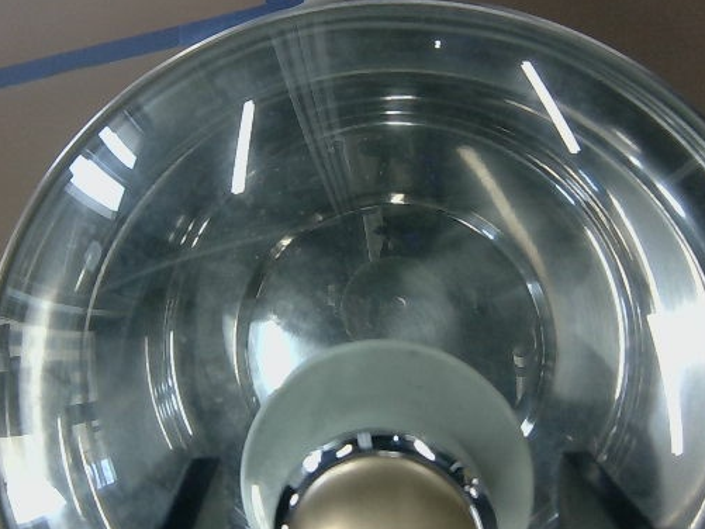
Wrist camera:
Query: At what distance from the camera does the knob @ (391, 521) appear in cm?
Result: Maybe 12.7 cm.
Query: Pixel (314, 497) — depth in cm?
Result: Roughly 12.9 cm.
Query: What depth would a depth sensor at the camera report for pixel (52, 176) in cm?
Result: It's roughly 18.0 cm from the lens.
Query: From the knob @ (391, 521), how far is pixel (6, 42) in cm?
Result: roughly 31.0 cm
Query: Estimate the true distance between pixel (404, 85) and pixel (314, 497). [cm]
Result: I get 12.6 cm.
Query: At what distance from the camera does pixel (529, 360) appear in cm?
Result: About 27.3 cm from the camera.
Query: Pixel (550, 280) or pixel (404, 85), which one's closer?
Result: Closer: pixel (404, 85)
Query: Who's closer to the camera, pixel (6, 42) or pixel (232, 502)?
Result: Pixel (232, 502) is in front.
